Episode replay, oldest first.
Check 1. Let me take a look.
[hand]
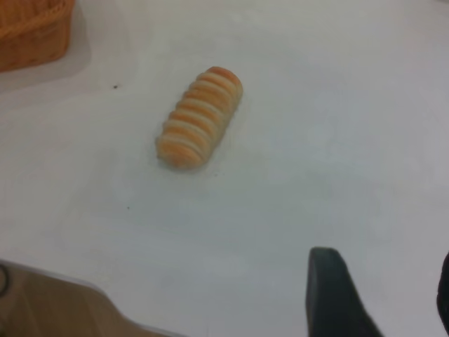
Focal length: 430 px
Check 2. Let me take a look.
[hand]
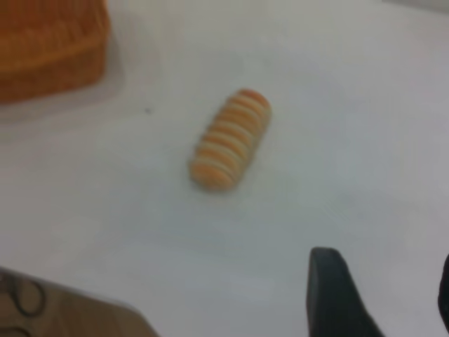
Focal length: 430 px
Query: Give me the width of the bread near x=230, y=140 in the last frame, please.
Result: ~64mm
